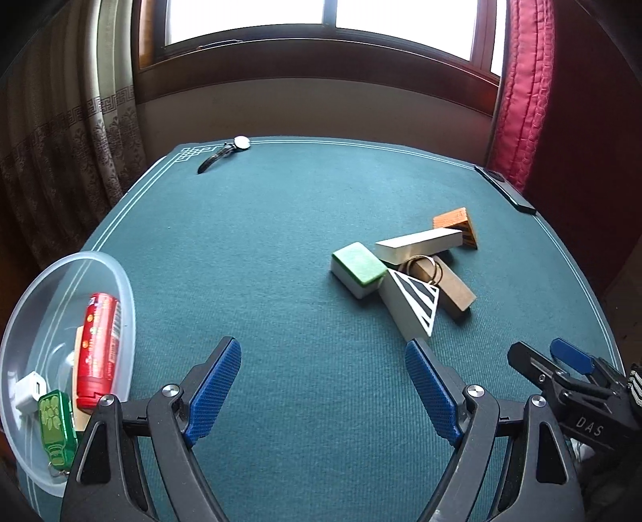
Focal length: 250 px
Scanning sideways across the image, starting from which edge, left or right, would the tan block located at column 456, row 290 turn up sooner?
Right

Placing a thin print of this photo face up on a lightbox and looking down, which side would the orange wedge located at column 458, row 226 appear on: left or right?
Right

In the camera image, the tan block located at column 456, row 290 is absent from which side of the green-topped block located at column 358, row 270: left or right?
Left

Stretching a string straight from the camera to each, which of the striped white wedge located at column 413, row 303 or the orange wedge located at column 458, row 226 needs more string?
The orange wedge

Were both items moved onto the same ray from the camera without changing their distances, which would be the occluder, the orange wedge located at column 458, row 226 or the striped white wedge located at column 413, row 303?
The striped white wedge

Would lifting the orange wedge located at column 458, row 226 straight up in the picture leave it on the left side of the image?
No

